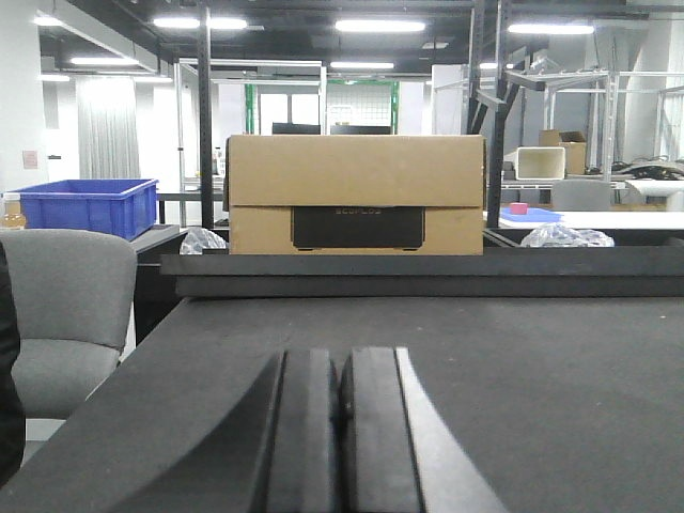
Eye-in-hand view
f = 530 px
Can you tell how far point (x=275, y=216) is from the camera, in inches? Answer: 36.5in
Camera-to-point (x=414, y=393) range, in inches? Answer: 3.7in
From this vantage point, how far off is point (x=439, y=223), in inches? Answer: 36.9in
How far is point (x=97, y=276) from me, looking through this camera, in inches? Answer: 43.6in
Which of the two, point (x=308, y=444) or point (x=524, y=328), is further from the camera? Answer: point (x=524, y=328)
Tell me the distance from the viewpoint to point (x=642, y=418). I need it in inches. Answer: 20.2in
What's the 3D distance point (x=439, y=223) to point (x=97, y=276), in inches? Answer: 28.0in
